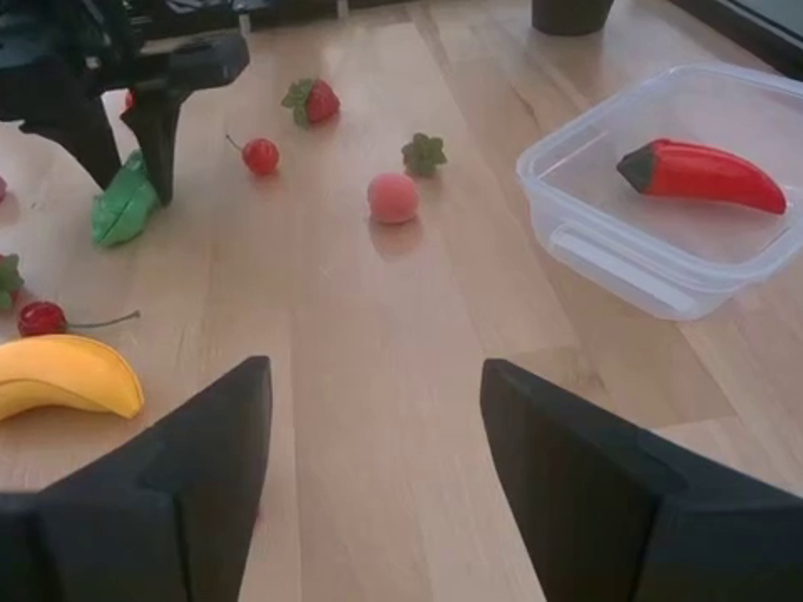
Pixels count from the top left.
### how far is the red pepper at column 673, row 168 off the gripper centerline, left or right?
right 184 mm

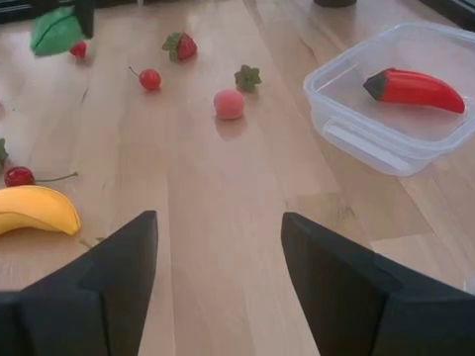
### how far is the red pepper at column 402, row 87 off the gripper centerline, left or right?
right 187 mm

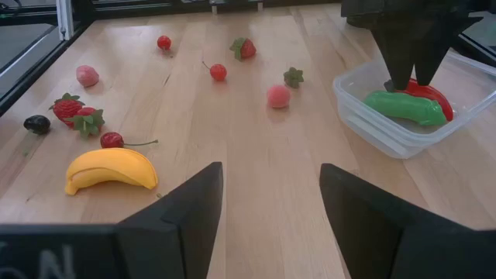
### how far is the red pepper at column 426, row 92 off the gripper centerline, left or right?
right 210 mm

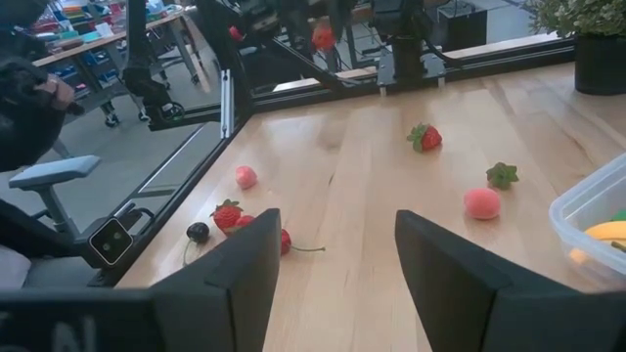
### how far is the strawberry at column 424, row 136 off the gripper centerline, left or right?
right 140 mm

